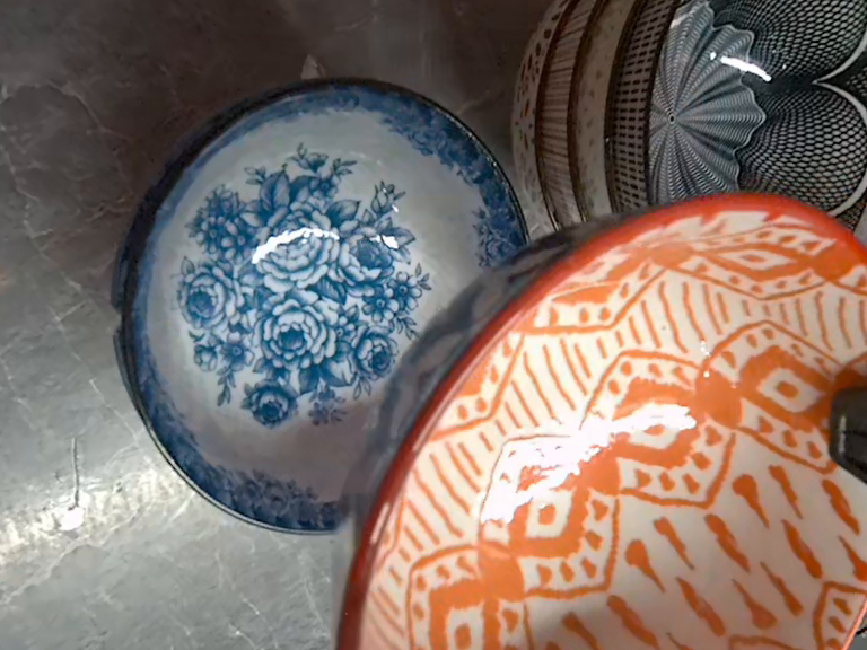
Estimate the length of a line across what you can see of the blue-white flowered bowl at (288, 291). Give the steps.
True size ≈ 11.1 cm
Opposite edges: (172, 467), (417, 94)
Apparent size = √((417 − 172)² + (467 − 94)²) = 446 px
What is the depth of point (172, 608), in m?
0.272
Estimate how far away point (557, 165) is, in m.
0.240
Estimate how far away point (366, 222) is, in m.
0.249
